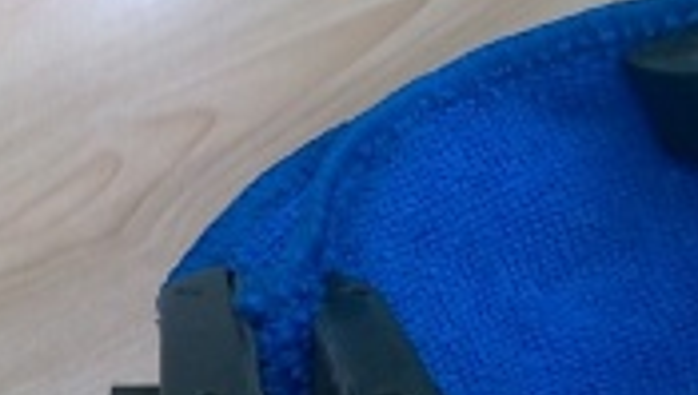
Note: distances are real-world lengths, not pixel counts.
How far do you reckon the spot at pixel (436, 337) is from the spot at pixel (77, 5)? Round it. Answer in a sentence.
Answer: Between the spot at pixel (436, 337) and the spot at pixel (77, 5), the distance is 0.15 m.
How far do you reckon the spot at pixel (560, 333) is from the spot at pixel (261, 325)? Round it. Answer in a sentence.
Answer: Between the spot at pixel (560, 333) and the spot at pixel (261, 325), the distance is 0.05 m.
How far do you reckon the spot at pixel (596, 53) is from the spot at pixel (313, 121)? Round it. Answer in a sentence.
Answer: Between the spot at pixel (596, 53) and the spot at pixel (313, 121), the distance is 0.10 m.
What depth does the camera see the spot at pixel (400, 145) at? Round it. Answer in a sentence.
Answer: In camera coordinates, the spot at pixel (400, 145) has a depth of 0.11 m.
